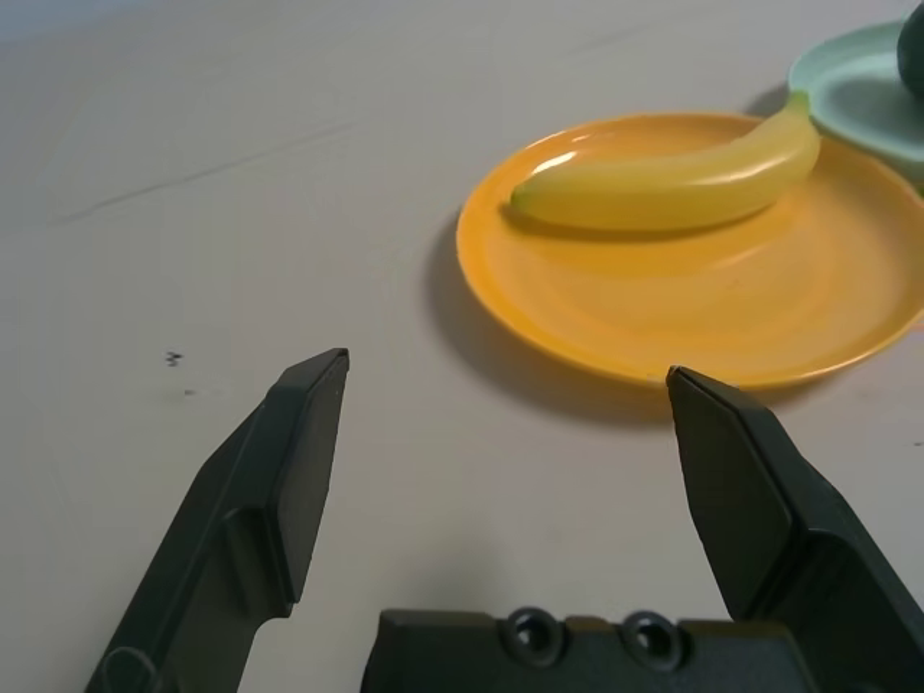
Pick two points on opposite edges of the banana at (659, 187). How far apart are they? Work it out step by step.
True size: about 12.8 cm
Opposite edges: (548, 222), (819, 139)
Apparent size = sqrt((819 - 548)^2 + (222 - 139)^2) = 283 px
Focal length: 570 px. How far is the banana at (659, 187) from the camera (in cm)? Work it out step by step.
Distance = focal length * true size / apparent size = 570 * 12.8 / 283 = 25.8 cm
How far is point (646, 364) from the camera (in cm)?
20.5
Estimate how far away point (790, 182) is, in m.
0.251
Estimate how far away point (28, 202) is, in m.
0.371
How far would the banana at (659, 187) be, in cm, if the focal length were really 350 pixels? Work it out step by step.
Distance = focal length * true size / apparent size = 350 * 12.8 / 283 = 15.8 cm
